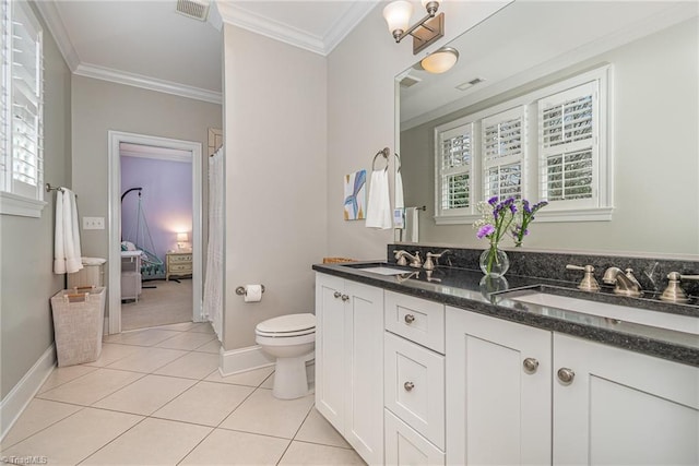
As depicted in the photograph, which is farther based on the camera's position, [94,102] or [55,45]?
[94,102]

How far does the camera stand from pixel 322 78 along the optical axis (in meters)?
2.77

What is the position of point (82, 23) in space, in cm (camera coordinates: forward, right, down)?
(251, -212, -166)

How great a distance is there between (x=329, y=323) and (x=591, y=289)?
1.07 metres

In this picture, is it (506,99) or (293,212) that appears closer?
(506,99)

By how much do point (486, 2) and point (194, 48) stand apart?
8.13 ft

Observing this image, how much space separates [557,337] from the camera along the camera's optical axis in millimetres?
703

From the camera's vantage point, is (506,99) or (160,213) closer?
(506,99)

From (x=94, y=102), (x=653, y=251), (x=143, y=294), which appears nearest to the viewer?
(x=653, y=251)

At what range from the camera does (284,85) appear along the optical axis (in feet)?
8.49

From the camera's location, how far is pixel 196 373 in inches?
91.7

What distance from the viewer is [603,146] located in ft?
3.60

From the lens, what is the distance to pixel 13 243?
178cm

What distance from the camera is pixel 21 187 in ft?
6.17

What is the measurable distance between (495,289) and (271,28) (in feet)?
8.36

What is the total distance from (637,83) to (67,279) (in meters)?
4.03

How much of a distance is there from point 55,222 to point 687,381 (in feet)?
11.6

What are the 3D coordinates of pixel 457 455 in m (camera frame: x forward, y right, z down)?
(0.93, 0.32, 0.65)

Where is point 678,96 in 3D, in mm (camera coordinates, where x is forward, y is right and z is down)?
(935, 974, -404)

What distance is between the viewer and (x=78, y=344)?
2451 millimetres

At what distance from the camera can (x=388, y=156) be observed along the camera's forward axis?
2029 millimetres

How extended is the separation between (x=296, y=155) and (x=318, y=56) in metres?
0.91

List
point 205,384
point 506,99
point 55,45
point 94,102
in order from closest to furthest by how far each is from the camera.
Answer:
point 506,99, point 205,384, point 55,45, point 94,102
